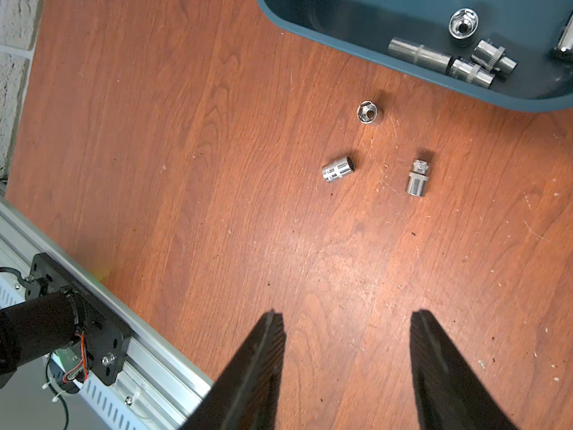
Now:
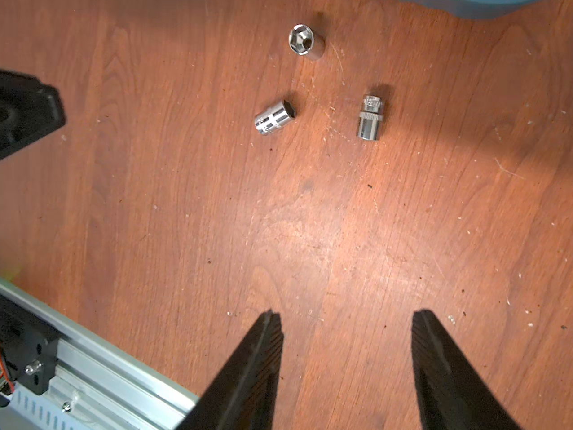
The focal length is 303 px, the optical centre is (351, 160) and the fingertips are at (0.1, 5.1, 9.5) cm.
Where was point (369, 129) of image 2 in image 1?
[417, 187]
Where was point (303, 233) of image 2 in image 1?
[352, 268]
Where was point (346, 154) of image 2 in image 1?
[395, 205]
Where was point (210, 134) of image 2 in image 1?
[282, 176]
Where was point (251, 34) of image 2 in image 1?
[324, 102]
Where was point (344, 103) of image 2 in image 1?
[396, 163]
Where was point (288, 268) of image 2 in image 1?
[337, 298]
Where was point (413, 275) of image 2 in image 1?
[447, 318]
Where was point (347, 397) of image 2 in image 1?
[380, 427]
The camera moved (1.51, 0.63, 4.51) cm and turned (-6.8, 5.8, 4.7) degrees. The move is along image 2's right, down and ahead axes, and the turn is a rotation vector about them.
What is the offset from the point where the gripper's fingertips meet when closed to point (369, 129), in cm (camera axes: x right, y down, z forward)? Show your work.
Same point in image 1: (417, 187)
Lens distortion: small, but non-square pixels can throw off triangulation
Depth ~ 18.6 cm
Right of the camera = (x - centre x) * depth / focal length = (369 - 351) * 18.6 / 303 = 1.1 cm
Down from the camera = (y - centre y) * depth / focal length = (129 - 160) * 18.6 / 303 = -1.9 cm
From the fingertips = (right, down, depth) - fingertips = (1.1, -1.9, 18.6) - (0.1, 5.1, 9.5) = (1.0, -7.0, 9.1) cm
Would the fingertips close on that exact spot? no
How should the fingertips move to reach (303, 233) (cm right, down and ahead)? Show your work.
Same point in image 1: (352, 268)
Lens distortion: small
Corrected for the turn = (352, 268) rotated by (6.8, -5.8, -4.7) degrees = (329, 230)
Parallax in x = 329 - 303 = 26 px
Pixels from centre = 329 - 351 = -22 px
Depth = (focal length * move right - pixels from centre * move ahead) / parallax = (303 * 1.51 - (-22) * 4.51) / 26 = (457.53 - (-99.22)) / 26 = 556.75 / 26 = 21.4 cm
Right of the camera ~ -3.4 cm
Down from the camera ~ 4.8 cm
From the fingertips = (right, down, depth) - fingertips = (-3.4, 4.8, 21.4) - (0.1, 5.1, 9.5) = (-3.5, -0.3, 11.9) cm
Would the fingertips close on that exact spot? no
